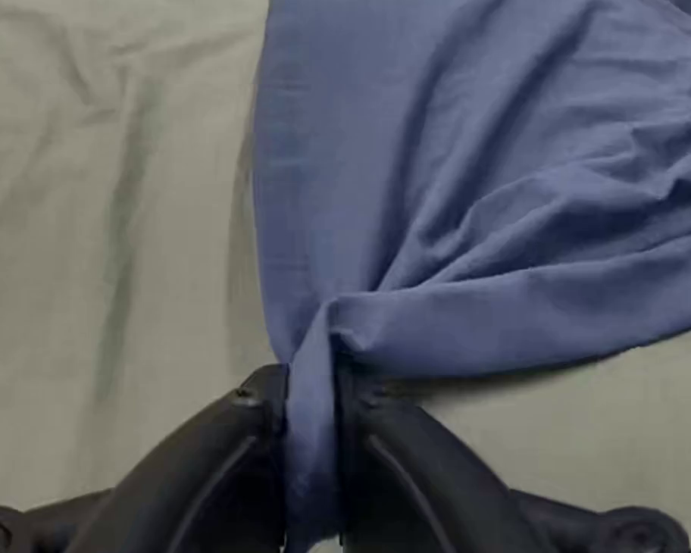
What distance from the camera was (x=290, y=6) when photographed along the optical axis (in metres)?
0.29

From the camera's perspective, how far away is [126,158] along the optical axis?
0.22m

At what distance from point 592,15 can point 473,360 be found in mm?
314

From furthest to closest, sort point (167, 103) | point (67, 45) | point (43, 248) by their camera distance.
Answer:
point (67, 45) > point (167, 103) > point (43, 248)

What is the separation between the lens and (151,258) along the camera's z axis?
0.612ft

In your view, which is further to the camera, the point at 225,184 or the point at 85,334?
the point at 225,184

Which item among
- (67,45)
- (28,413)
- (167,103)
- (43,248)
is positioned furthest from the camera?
(67,45)

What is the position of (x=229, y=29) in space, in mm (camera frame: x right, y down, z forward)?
(-92, -193, 292)

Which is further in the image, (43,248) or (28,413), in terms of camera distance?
(43,248)

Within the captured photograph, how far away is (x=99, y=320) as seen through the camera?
17.0 centimetres

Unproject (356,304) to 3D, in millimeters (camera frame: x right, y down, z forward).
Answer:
(4, 9, 141)

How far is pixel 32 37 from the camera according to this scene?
0.33 meters

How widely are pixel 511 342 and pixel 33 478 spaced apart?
192mm

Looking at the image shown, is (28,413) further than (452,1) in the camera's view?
No

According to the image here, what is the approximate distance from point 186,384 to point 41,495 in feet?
0.26

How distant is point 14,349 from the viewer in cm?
16.0

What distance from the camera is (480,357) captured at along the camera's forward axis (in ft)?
0.49

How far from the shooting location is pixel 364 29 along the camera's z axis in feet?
0.89

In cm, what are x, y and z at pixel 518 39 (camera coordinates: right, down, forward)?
(13.2, -16.7, 26.8)

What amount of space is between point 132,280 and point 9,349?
0.07 m

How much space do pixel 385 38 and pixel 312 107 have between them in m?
0.09

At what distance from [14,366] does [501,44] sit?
0.36 metres

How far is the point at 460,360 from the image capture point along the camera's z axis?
14.9 cm
